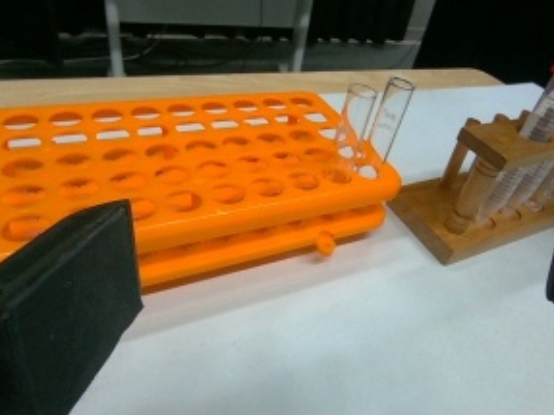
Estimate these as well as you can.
| the spot at (493, 33) ↔ the spot at (331, 31) distance (metres) | 1.255 |
| distance camera to the spot at (331, 31) (metres) | 2.355 |
| true distance the spot at (60, 390) to the spot at (344, 165) (metres) | 0.192 |
